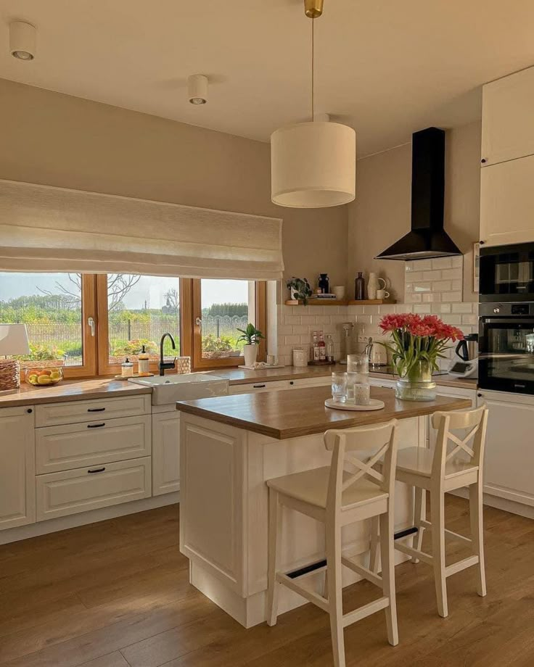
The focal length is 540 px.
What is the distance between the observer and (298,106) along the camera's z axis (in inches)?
158

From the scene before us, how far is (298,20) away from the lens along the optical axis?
2834 mm

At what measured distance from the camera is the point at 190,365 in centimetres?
456

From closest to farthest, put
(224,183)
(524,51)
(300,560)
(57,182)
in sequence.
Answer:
1. (300,560)
2. (524,51)
3. (57,182)
4. (224,183)

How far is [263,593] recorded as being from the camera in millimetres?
2381

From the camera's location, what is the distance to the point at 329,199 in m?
2.65

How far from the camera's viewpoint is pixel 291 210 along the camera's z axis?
5.09 m

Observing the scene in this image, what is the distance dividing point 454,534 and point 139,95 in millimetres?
3412

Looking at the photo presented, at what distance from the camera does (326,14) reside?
2.76 metres

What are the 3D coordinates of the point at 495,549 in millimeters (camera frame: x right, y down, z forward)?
(1318, 1243, 3102)

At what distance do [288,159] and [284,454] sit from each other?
1.29 meters

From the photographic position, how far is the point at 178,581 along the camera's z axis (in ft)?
9.00

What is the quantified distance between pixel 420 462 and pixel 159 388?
74.0 inches

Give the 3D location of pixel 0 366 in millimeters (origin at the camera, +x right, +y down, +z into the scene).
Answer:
(-1714, 212, 3463)

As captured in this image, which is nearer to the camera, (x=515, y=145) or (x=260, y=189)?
(x=515, y=145)

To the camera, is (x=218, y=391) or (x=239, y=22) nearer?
(x=239, y=22)

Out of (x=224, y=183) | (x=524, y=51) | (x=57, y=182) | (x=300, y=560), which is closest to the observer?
(x=300, y=560)

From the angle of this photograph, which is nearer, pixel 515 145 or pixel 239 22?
pixel 239 22

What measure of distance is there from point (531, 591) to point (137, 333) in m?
3.20

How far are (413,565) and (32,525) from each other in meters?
2.28

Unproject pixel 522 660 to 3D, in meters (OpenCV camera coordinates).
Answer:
(1.01, 1.30, 2.14)

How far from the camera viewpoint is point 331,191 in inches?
103

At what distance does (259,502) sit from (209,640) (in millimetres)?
593
